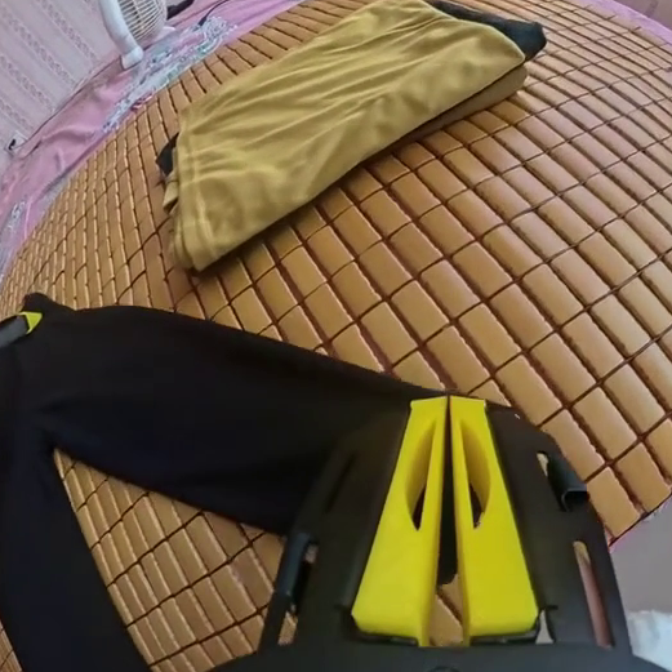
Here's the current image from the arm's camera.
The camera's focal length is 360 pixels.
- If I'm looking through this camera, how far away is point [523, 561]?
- It's roughly 5.3 centimetres from the lens.
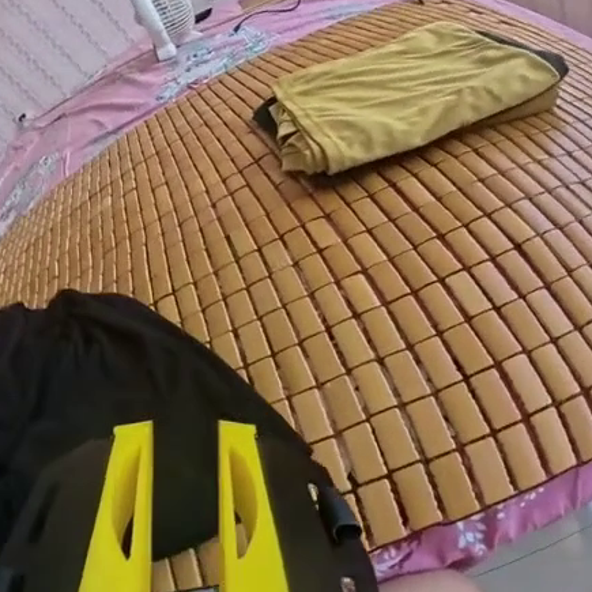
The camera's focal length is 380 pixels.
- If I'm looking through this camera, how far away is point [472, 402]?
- It's roughly 20.7 centimetres from the lens.
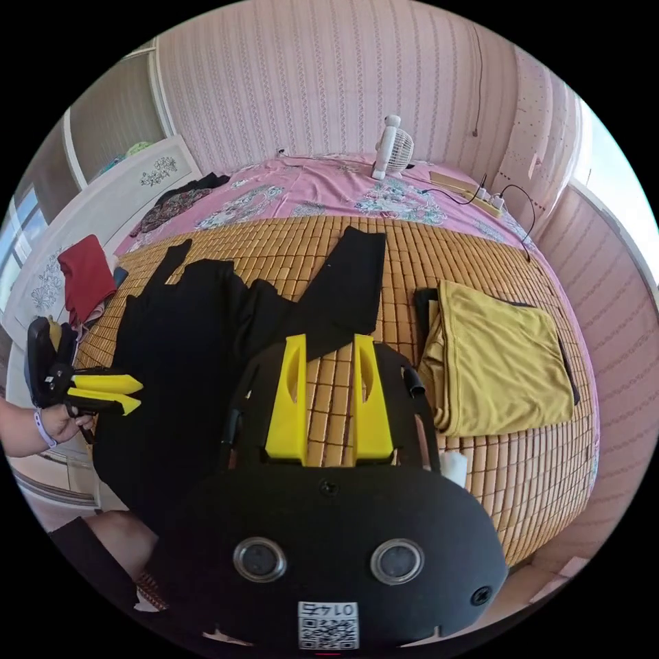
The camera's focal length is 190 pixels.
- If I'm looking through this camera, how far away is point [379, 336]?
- It's roughly 26.7 centimetres from the lens.
